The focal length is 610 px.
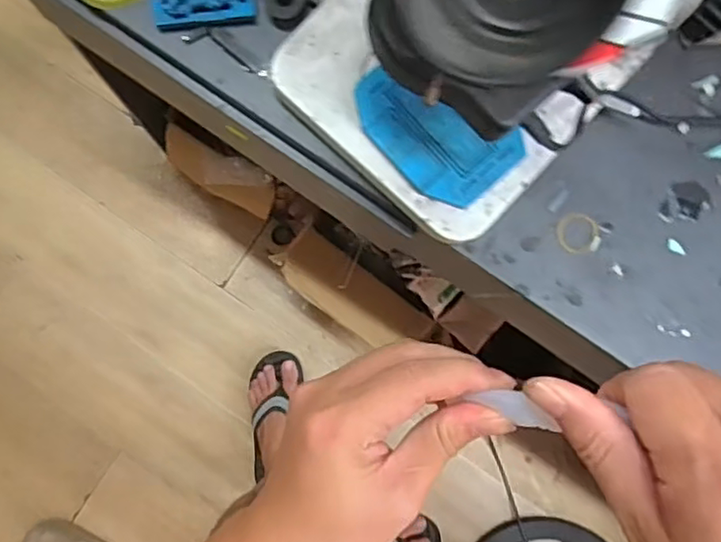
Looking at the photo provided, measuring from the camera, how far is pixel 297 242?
3.359 ft

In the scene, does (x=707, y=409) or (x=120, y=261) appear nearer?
(x=707, y=409)

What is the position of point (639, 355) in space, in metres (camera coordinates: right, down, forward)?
(0.191, 0.057, 0.479)

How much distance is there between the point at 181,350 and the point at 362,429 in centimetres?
100.1

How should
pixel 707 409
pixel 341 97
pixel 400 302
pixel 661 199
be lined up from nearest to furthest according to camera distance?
pixel 707 409, pixel 341 97, pixel 661 199, pixel 400 302

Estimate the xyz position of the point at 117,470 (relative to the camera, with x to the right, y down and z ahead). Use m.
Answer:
(-0.487, 0.396, 1.179)

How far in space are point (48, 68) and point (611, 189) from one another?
117.6cm

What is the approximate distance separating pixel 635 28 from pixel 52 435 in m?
1.28

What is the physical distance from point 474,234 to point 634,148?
141mm

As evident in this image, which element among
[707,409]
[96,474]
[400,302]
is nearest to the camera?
[707,409]

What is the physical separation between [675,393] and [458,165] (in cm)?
22.2

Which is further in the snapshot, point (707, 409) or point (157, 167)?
point (157, 167)

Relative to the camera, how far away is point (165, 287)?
1.21 metres

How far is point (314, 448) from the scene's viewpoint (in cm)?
29.1

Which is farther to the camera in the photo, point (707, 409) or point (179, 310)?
point (179, 310)

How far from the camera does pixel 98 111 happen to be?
119.5 cm

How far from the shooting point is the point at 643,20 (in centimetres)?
17.1

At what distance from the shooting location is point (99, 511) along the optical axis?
3.789 ft

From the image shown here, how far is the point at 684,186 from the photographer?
489mm

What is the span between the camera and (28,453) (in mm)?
1162

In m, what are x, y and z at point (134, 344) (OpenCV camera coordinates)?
(-0.468, 0.151, 1.210)

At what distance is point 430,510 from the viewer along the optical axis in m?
1.21
